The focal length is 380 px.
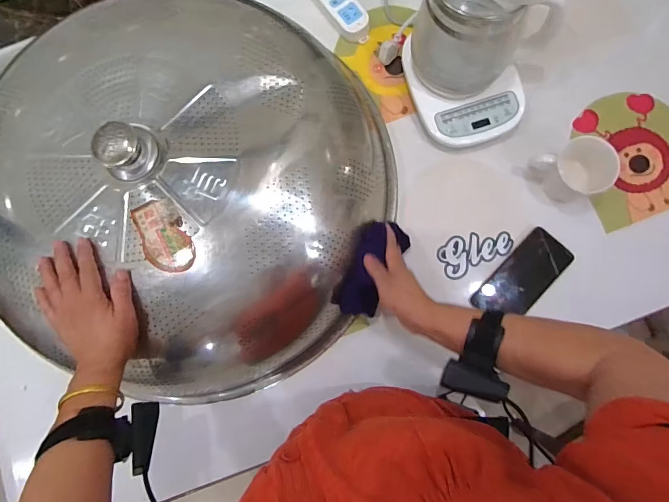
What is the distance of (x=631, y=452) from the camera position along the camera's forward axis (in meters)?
0.233

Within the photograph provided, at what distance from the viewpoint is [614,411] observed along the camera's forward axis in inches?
11.10

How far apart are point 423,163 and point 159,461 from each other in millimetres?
623

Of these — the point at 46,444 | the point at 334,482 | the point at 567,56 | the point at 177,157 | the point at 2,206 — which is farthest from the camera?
the point at 567,56

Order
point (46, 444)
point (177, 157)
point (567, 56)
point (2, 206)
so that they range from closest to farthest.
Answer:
point (46, 444)
point (177, 157)
point (2, 206)
point (567, 56)

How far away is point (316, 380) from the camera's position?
0.615 meters

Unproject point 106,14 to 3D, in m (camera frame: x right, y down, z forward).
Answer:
(-0.313, -0.328, 0.550)

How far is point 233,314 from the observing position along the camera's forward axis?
493 millimetres

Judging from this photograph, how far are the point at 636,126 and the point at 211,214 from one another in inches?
26.81

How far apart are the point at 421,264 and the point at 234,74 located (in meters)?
0.386

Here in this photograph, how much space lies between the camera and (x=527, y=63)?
0.654 m

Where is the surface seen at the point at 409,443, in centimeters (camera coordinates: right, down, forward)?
(5.9, 14.9, 29.4)

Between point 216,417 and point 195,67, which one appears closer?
point 195,67

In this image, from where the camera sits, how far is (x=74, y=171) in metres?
0.513

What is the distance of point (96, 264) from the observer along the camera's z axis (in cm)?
48.3

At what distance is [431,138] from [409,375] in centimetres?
38.1

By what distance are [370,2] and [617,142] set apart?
48.6cm

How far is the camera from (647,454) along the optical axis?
0.739 feet

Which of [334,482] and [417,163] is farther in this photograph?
[417,163]

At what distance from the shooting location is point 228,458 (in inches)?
24.34

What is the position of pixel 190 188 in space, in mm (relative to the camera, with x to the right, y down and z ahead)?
(-180, -78, 494)

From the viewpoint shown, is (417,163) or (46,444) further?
(417,163)

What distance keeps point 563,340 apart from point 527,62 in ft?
1.693
